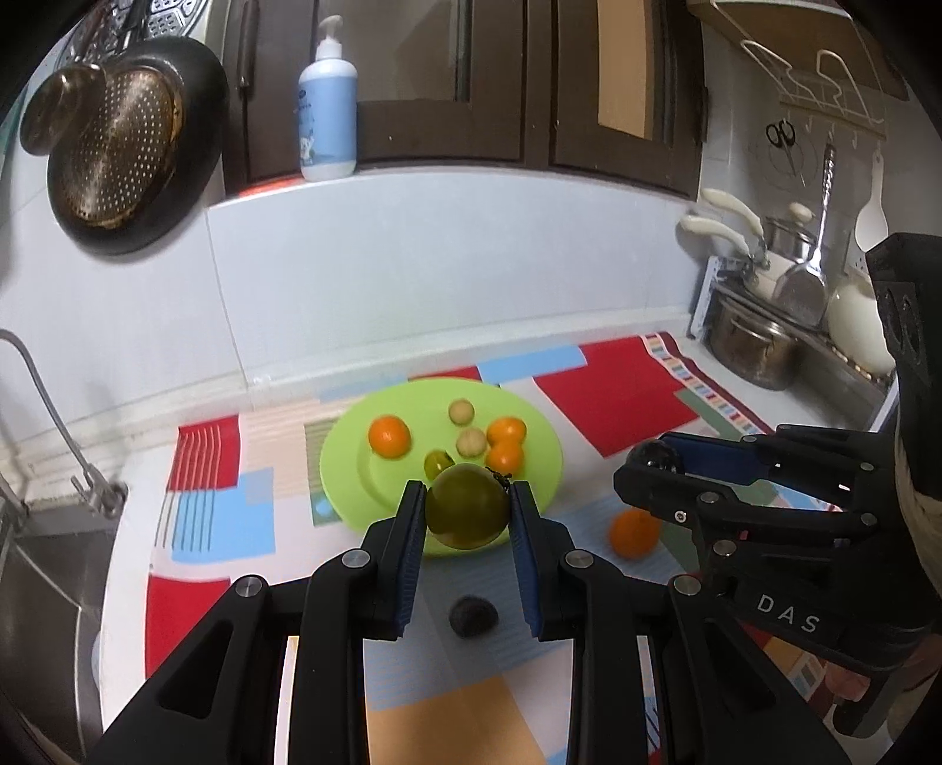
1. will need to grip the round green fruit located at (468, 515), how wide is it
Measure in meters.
approximately 0.026 meters
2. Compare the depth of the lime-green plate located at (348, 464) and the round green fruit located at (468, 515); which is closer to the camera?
the round green fruit
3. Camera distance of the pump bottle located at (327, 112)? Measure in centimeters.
approximately 24.0 centimeters
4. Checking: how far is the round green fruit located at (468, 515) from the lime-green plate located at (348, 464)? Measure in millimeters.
approximately 231 millimeters
